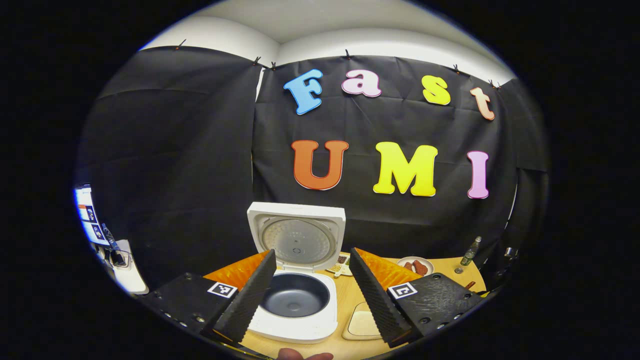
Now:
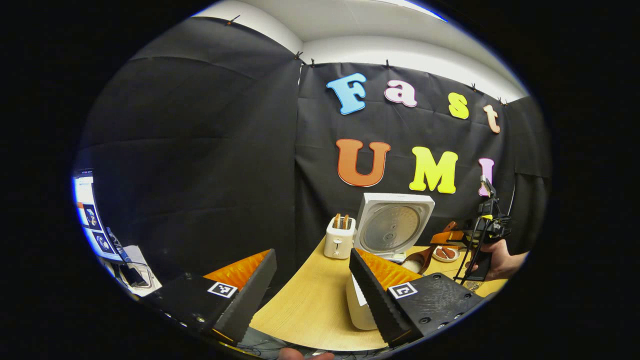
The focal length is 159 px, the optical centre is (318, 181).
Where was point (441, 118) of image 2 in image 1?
[414, 106]
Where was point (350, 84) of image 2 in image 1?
[306, 82]
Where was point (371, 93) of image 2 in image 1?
[328, 88]
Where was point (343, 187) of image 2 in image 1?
[300, 190]
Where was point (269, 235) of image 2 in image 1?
[230, 235]
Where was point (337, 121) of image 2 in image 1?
[293, 122]
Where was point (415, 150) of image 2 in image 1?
[379, 146]
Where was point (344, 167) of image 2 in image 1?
[299, 170]
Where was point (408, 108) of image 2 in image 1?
[370, 99]
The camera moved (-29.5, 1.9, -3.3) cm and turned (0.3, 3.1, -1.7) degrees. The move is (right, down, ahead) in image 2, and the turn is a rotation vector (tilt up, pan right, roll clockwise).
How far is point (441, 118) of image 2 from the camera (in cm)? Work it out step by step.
In image 1: (414, 106)
Lens distortion: too large to triangulate
Depth by eye: about 71.1 cm
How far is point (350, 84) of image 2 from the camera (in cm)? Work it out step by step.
In image 1: (306, 82)
Lens distortion: too large to triangulate
Depth by eye: about 83.8 cm
